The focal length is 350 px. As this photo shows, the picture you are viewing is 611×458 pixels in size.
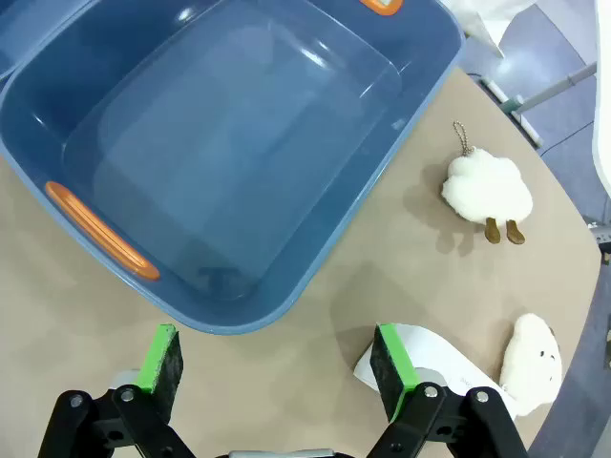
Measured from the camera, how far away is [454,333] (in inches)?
10.85

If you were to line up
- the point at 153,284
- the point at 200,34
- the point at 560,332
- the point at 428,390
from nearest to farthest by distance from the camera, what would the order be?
the point at 428,390 < the point at 153,284 < the point at 200,34 < the point at 560,332

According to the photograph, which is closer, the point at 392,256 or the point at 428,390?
the point at 428,390

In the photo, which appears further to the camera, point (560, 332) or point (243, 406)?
point (560, 332)

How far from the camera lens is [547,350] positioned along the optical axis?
0.252m

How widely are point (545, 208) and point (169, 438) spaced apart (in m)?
0.404

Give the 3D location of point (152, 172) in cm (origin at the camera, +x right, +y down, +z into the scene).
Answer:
(-11.0, -4.5, 22.8)

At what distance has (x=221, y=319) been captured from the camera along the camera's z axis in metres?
0.155

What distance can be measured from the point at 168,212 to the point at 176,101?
0.088 m

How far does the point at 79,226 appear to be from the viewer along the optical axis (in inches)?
5.43

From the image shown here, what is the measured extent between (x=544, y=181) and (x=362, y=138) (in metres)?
0.241

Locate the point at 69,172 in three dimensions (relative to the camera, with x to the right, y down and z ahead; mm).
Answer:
(-176, -47, 211)

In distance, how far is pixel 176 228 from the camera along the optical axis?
0.226m

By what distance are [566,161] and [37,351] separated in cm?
219.2

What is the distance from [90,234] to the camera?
14.2 centimetres

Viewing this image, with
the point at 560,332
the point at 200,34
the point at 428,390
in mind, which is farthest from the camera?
the point at 560,332

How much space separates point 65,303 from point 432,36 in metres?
0.343

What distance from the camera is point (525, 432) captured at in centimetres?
28.8

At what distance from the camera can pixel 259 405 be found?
0.231m

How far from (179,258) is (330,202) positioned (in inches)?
4.20

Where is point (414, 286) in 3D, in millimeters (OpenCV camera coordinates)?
(88, 42, 271)

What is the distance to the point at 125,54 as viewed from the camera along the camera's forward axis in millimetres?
214

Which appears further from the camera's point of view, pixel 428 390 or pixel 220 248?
pixel 220 248
